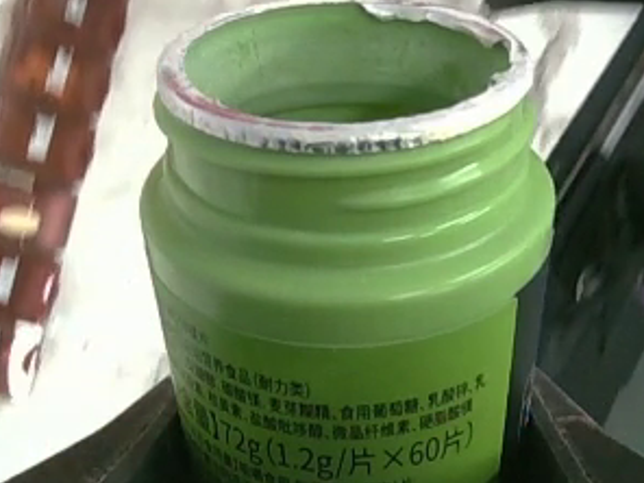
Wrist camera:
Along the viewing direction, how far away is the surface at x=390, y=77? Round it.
11 cm
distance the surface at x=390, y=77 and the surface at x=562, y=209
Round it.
49 cm
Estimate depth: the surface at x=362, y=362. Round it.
9 cm
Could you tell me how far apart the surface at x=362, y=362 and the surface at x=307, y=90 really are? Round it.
4 cm
